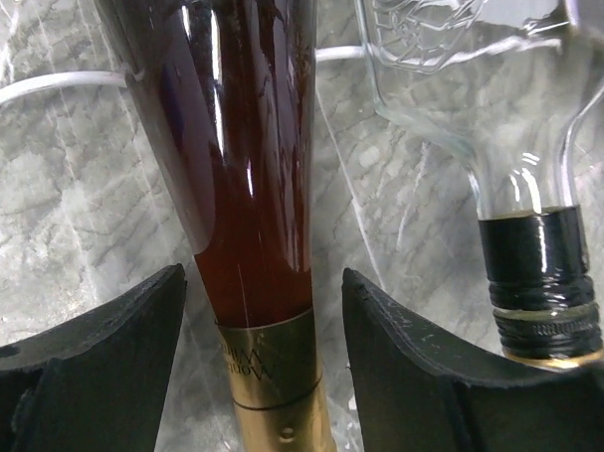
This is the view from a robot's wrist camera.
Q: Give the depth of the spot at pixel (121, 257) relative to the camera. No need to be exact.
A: 15 cm
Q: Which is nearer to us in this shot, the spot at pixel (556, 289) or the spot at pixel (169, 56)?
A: the spot at pixel (169, 56)
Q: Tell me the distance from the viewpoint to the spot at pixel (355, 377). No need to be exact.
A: 12 cm
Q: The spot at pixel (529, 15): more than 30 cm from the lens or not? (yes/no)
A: no
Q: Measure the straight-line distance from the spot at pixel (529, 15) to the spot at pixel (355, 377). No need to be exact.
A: 11 cm
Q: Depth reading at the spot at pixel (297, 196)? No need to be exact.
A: 12 cm
